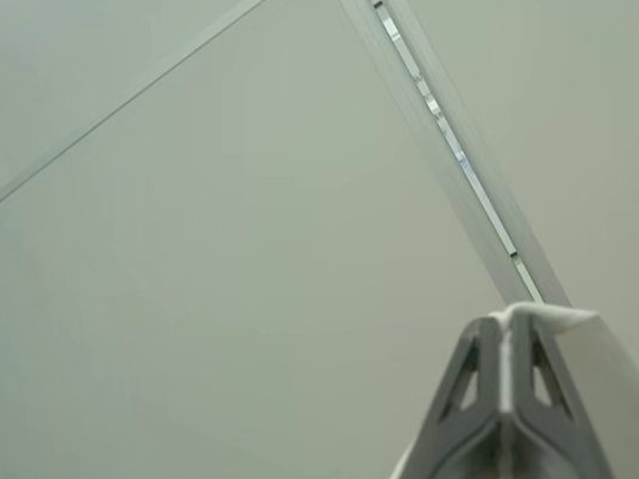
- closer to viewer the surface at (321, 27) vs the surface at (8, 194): the surface at (321, 27)
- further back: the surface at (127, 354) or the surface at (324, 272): the surface at (127, 354)
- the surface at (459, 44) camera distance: 704 millimeters
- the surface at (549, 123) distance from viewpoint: 656 millimeters
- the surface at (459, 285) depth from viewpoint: 702 millimeters
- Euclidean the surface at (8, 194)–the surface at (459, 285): 677 millimeters
